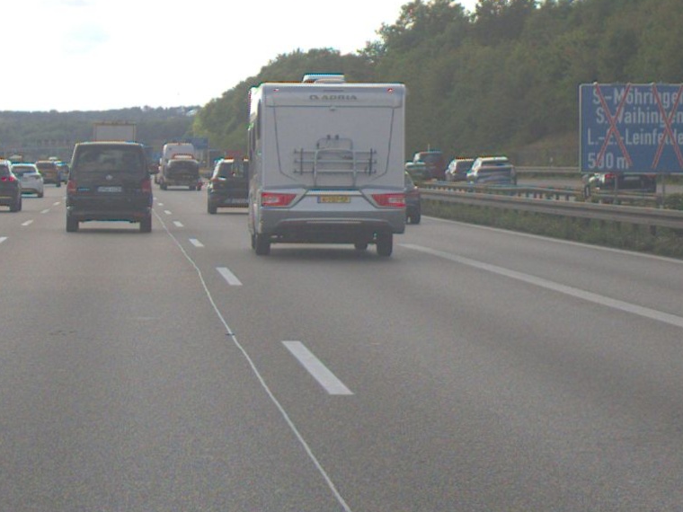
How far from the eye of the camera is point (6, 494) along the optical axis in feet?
45.6

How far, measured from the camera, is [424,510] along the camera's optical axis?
1346 cm

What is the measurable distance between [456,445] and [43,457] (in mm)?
2350

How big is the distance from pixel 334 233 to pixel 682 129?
22879mm

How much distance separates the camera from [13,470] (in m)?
15.1

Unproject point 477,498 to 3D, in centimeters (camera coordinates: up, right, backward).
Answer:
(-109, 61, -1398)

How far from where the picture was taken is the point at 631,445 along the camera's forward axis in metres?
16.8

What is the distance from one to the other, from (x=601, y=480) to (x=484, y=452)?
1.45m

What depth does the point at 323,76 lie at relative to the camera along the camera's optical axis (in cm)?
4715

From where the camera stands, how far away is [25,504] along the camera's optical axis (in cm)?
1362

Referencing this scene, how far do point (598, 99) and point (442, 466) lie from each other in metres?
54.9

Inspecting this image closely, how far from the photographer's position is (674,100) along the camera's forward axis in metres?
70.0

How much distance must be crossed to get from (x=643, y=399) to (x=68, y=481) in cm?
622

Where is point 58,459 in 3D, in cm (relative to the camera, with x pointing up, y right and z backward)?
(-102, -142, -1545)

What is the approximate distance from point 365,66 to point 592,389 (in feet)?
92.8

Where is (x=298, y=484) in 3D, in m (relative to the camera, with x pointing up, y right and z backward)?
(-1.06, -0.20, -14.46)

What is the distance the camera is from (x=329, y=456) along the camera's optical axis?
1596 cm

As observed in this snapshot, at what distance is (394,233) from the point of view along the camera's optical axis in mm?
49045
